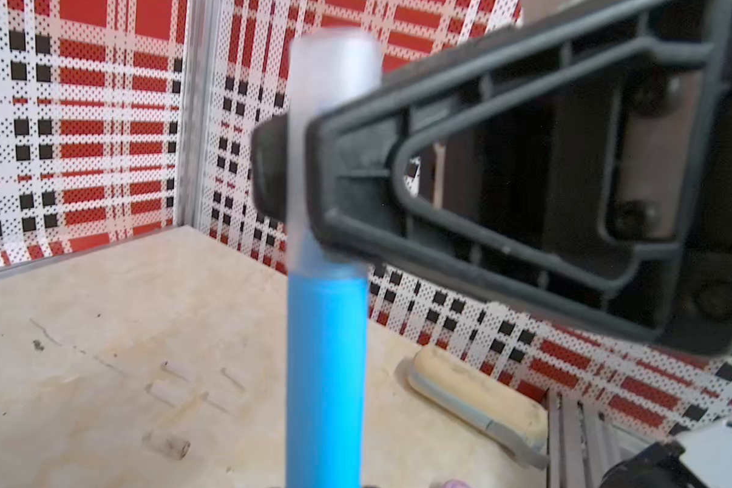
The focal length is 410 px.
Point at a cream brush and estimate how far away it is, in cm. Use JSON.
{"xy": [474, 402], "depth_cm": 50.6}
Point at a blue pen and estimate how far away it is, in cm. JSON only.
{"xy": [323, 402], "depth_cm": 6.4}
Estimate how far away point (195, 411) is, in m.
0.437
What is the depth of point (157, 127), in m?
0.737
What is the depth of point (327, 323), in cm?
6.3
